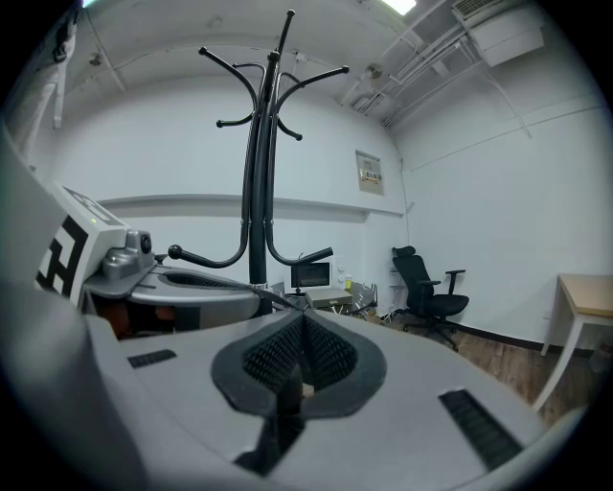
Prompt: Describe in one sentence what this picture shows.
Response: A wide-angle view from a gripper shows a white-walled room with a tall black rack, a chair, a microwave and a wooden-topped table.

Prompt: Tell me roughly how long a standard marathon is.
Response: A standard marathon is about 42.2 kilometres long.

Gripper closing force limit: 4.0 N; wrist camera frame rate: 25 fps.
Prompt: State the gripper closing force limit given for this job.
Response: 4.0 N

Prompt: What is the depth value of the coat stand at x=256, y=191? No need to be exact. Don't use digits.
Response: twenty-four centimetres

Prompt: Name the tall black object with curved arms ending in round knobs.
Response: It is a coat stand.

